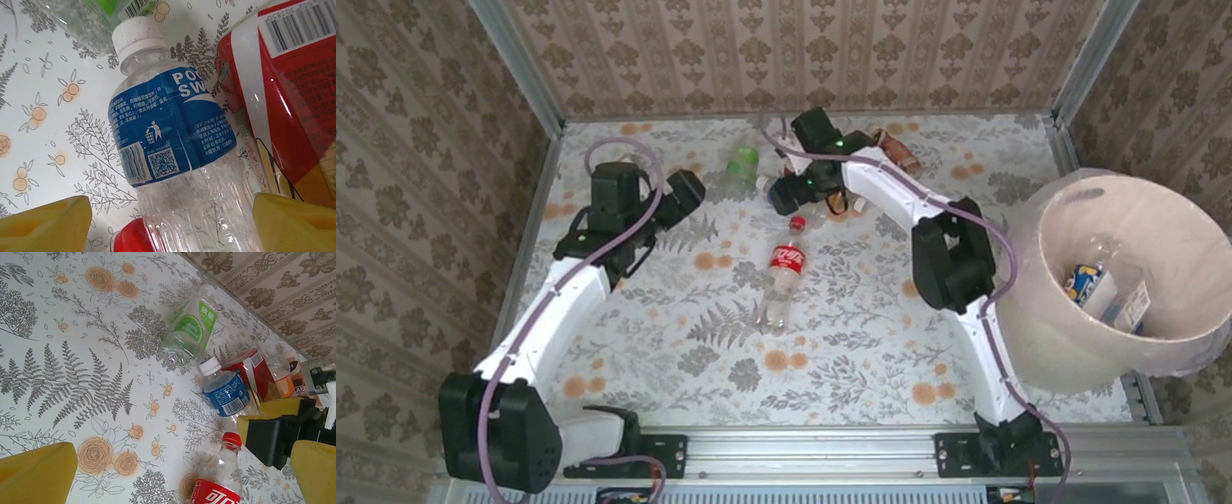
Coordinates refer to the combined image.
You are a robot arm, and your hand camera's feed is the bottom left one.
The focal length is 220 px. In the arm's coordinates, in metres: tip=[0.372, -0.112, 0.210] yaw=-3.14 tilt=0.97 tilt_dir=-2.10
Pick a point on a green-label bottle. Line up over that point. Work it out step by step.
Green-label bottle: pixel (191, 328)
Where the gripper would land: (81, 449)
Error right in the picture ≈ 0.113 m
Error up in the picture ≈ 0.164 m
Picture right, in the arm's axes = (cos(yaw), sin(yaw)) = (cos(-3.14), sin(-3.14)) = (-1.000, -0.002)
Picture up, in the arm's axes = (-sin(yaw), cos(yaw)) = (0.002, -1.000)
Move = error right × picture right + error up × picture up = 0.113 × (-1.000, -0.002) + 0.164 × (0.002, -1.000) = (-0.113, -0.164) m
New position = tip + move = (0.372, -0.112) + (-0.113, -0.164) = (0.259, -0.276) m
Distance to move = √((-0.113)² + (-0.164)²) = 0.199 m
Lined up before moving (within 0.02 m)? 0.199 ≥ 0.02, so no
